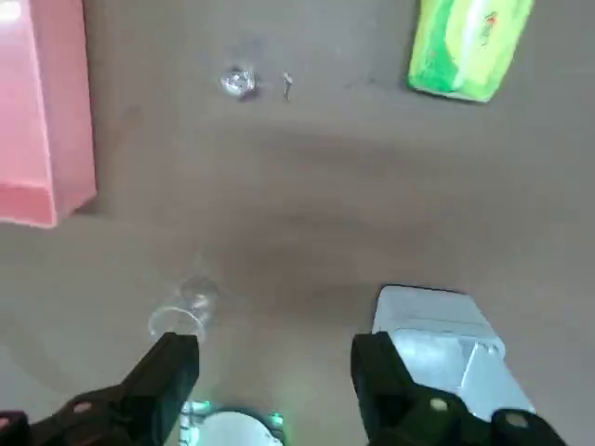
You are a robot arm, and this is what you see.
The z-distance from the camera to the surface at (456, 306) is 51.1 cm.
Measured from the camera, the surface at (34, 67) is 37.9 cm away.
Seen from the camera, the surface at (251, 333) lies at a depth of 61.3 cm.
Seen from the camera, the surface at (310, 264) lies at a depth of 55.5 cm.
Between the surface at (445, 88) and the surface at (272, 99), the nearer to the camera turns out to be the surface at (445, 88).
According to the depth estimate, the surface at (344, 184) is 50.4 cm from the camera.
